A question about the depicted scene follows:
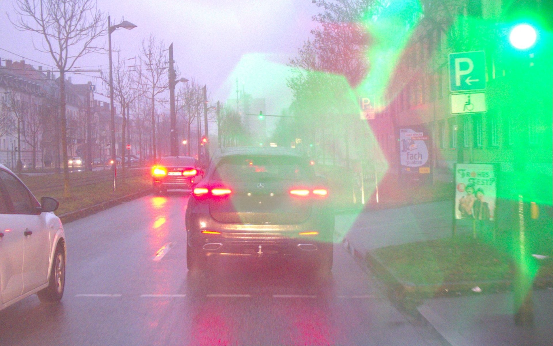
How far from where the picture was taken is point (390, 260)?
13.1 metres

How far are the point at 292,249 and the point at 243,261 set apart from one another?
1.92 ft

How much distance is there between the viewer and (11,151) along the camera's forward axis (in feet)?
22.3

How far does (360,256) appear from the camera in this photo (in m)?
11.5

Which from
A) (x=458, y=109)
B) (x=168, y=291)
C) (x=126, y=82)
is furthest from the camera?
(x=126, y=82)

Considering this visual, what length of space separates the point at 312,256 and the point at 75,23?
20.3m

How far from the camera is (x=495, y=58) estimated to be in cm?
1509

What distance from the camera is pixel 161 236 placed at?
1144 centimetres

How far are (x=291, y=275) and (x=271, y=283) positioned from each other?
0.86 feet

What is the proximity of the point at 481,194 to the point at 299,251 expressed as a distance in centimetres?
458

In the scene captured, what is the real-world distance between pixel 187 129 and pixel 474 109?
5.61 metres

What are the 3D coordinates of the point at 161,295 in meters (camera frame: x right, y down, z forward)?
(-1.25, 1.38, 10.93)

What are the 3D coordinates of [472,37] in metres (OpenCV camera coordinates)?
(3.02, -2.00, 15.09)

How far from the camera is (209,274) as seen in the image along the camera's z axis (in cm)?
1146

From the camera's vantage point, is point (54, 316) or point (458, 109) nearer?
point (54, 316)

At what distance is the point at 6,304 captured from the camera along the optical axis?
25.1 ft

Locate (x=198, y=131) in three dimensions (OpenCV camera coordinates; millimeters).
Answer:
(-897, -445, 11534)

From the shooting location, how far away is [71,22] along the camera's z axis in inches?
1174

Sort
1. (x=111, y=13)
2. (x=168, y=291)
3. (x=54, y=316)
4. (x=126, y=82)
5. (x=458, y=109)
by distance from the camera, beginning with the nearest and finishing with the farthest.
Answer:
(x=54, y=316)
(x=168, y=291)
(x=458, y=109)
(x=111, y=13)
(x=126, y=82)

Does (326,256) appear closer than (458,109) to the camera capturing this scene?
Yes

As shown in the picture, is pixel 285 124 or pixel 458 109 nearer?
pixel 285 124

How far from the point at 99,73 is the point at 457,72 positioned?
4531 cm

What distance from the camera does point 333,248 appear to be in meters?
11.5
